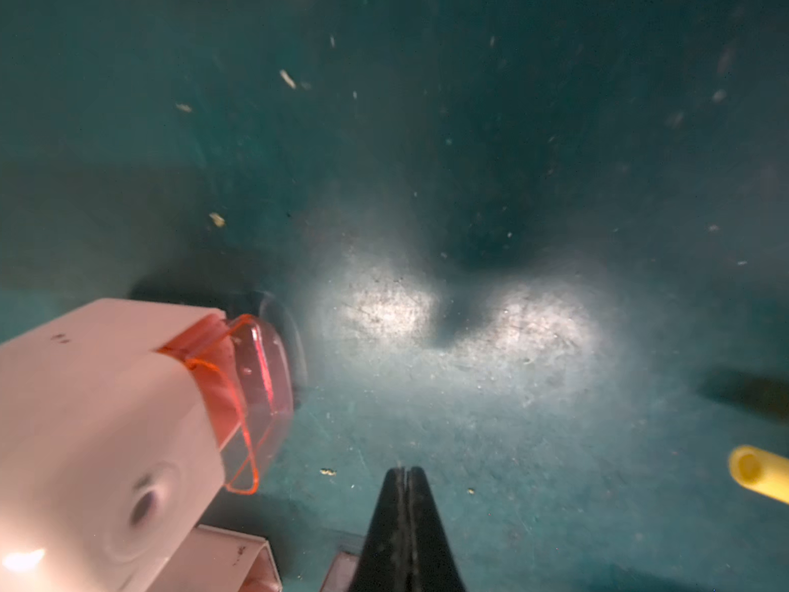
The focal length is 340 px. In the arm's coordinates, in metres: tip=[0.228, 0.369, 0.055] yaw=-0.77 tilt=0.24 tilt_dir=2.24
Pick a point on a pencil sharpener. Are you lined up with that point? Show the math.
Pencil sharpener: pixel (62, 409)
Where the gripper would land: (419, 392)
Error right in the image ≈ -0.078 m
Error up in the image ≈ 0.029 m (measured parallel to the ground, though from here the point appears below the landing spot)
Image right, in the arm's axes = (cos(yaw), sin(yaw)) = (cos(-0.77), sin(-0.77)) = (0.718, -0.696)
Image up, in the arm's axes = (-sin(yaw), cos(yaw)) = (0.696, 0.718)
Move = error right * image right + error up * image up = -0.078 * (0.718, -0.696) + 0.029 * (0.696, 0.718) = (-0.036, 0.075) m
Target = tip + move = (0.228, 0.369) + (-0.036, 0.075) = (0.192, 0.444) m
Length of the move = sqrt((-0.036)^2 + 0.075^2) = 0.083 m
Lined up (within 0.02 m)? 0.083 >= 0.02, so no
